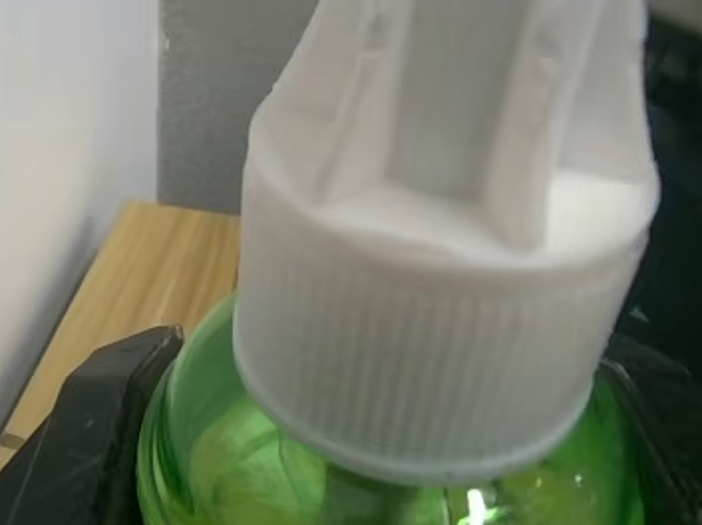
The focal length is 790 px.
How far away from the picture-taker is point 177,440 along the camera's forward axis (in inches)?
2.47

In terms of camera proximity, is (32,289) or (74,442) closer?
(74,442)

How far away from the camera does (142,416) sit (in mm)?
69

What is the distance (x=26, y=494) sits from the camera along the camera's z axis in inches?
2.38

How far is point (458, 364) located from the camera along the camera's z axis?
0.054 m

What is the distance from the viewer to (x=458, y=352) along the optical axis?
53 mm

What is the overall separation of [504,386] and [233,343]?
0.021 m

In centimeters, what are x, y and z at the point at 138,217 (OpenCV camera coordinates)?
(-15.7, -3.3, 56.7)

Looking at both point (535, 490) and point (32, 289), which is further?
point (32, 289)

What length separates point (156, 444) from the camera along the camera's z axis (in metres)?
0.064

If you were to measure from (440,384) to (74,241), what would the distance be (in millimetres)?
508

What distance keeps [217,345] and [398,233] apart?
0.074 feet

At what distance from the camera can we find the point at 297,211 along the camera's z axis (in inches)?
2.16

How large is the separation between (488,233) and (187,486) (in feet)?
0.100

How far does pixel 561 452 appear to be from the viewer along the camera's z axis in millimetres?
64

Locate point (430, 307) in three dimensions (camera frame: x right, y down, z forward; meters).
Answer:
(0.005, 0.003, 0.052)

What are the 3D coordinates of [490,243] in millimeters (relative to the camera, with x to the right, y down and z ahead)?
(9, -1, 53)

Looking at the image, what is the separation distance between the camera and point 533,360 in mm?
56

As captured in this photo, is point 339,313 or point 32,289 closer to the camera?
point 339,313

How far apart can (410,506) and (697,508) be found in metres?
0.024
